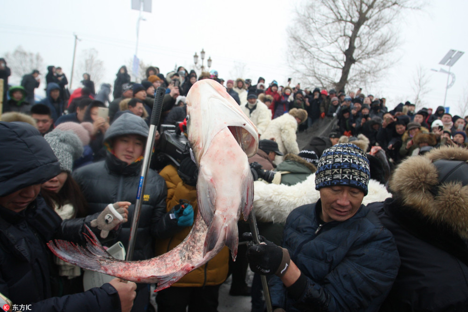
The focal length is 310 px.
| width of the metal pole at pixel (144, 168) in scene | 0.027 meters |
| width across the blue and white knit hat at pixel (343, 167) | 0.198 meters |
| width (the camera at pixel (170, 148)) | 0.200 meters |
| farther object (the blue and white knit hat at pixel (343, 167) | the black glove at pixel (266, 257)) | the blue and white knit hat |
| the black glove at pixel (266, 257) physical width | 0.111 meters |
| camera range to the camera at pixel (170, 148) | 1.842 meters |
